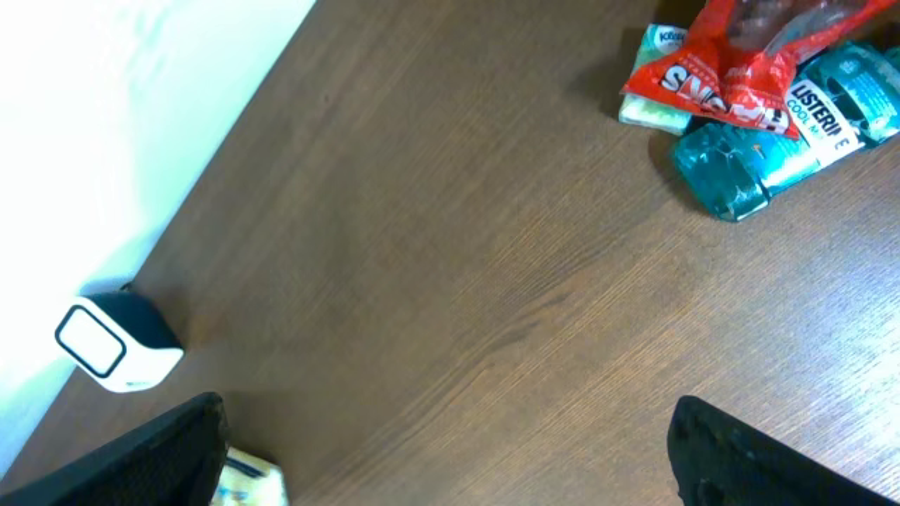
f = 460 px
finger-to-packet at (723, 78) gap: 33.5 cm.
the bottle at (741, 163) L/R of the fingertips: Right.
the bottle at (741, 163) distance from viewpoint: 32.9 cm.
